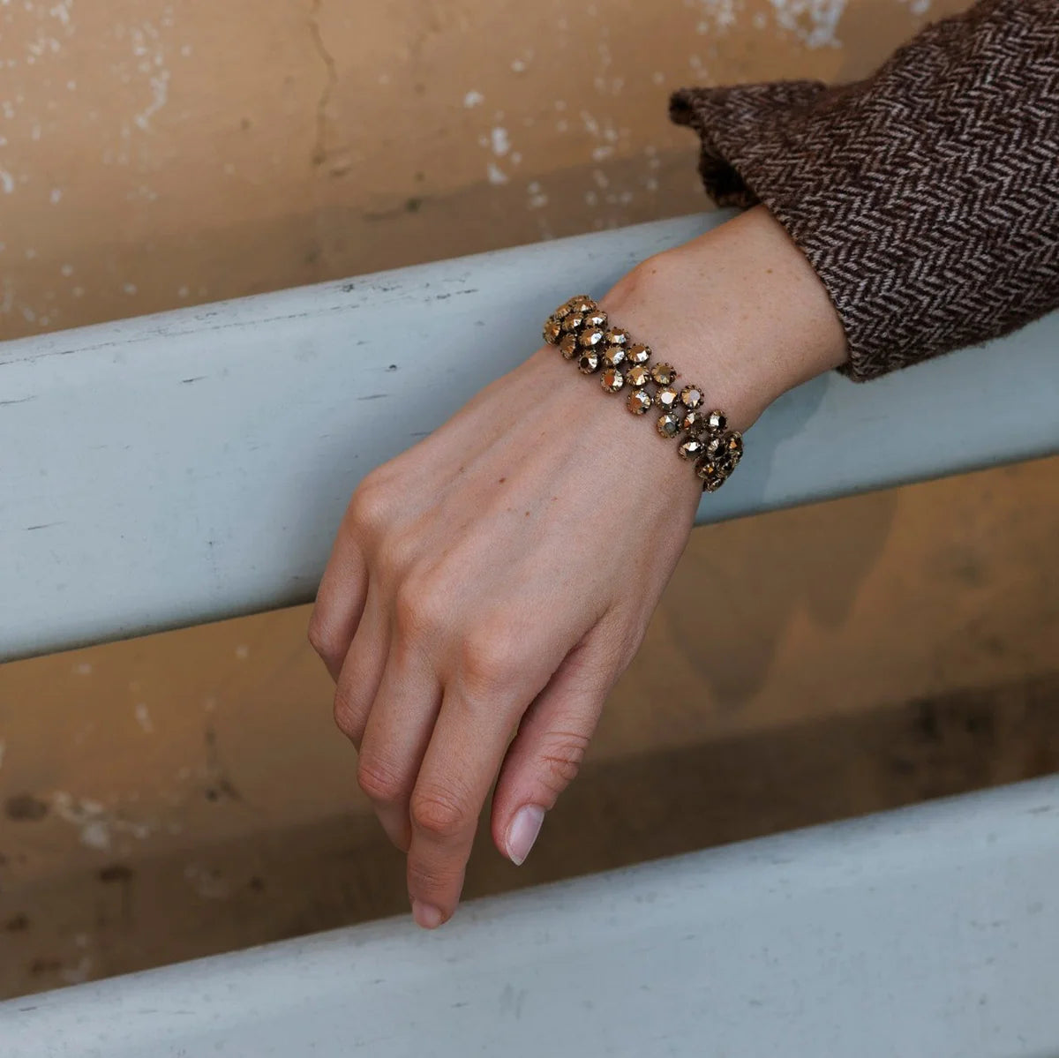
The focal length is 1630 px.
<question>Give me the width of the bracelet at pixel [646, 387], please. In cm, please. Tell me briefly.</question>
<answer>About 1.5 cm across.</answer>
<question>How long is the bracelet at pixel [646, 387] physically (cm)? Tell me briefly.</question>
<answer>I'd put the bracelet at pixel [646, 387] at 6.0 cm.</answer>
